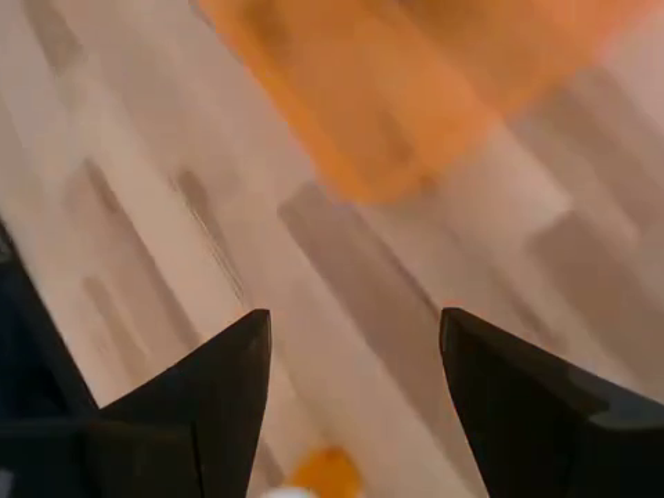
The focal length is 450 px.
more remote of the surface at (130, 475) and the surface at (428, 238) ... the surface at (428, 238)
the surface at (284, 219) vs the surface at (42, 133) closest ... the surface at (284, 219)
the orange medicine bottle at (321, 475) depth from viewpoint ... 25.6cm
est. distance the orange medicine bottle at (321, 475) to the surface at (42, 133) ... 32.9cm
estimated 3D distance, the surface at (54, 152) to the surface at (284, 219) ... 20.5cm
sensor-to-surface at (639, 274) distance ... 22.0cm
the surface at (54, 152) distance from viewpoint ... 34.5cm
the surface at (383, 165) depth ... 26.6cm
